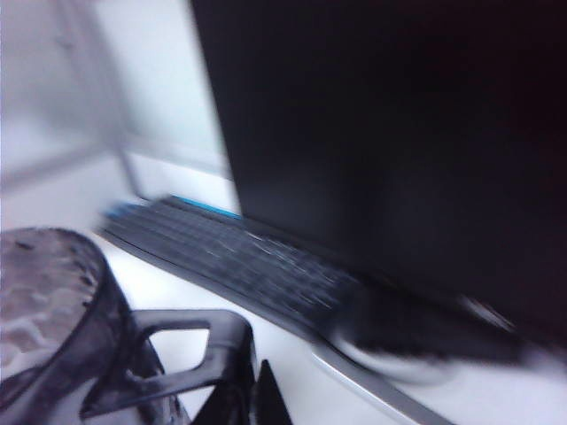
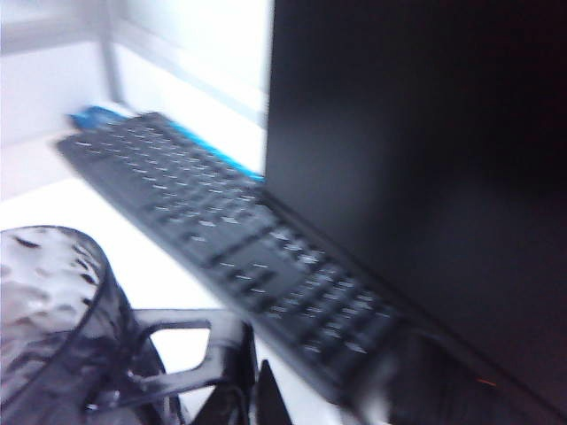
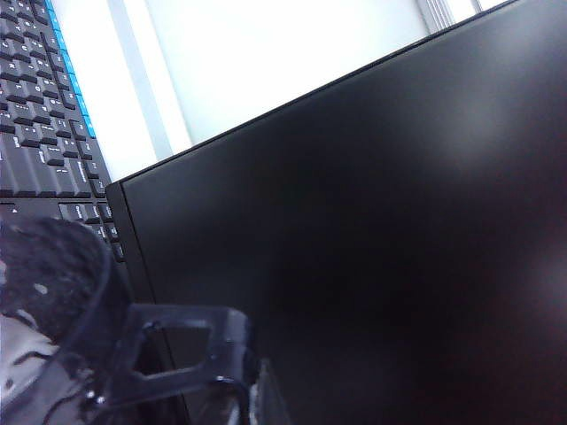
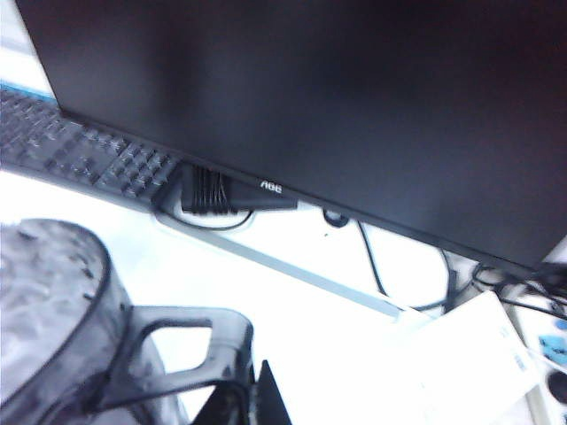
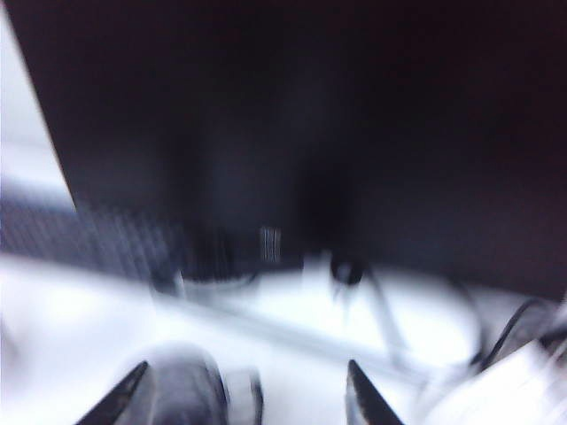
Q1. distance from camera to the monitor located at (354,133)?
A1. The camera is 0.317 meters from the monitor located at (354,133).

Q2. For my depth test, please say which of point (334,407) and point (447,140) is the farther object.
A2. Point (334,407), by depth.

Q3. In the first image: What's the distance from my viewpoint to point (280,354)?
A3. 0.390 meters from the camera.

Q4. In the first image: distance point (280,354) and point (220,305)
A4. My estimate is 0.114 meters.

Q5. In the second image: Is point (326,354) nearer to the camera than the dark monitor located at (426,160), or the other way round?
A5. The dark monitor located at (426,160) is closer.

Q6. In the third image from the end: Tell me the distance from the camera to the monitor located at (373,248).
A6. About 0.233 meters.

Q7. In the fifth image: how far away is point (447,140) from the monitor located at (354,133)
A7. It's about 0.068 meters.

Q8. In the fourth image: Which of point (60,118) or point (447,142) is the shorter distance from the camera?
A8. Point (447,142), it seems.

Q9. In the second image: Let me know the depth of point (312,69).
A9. 0.218 meters.

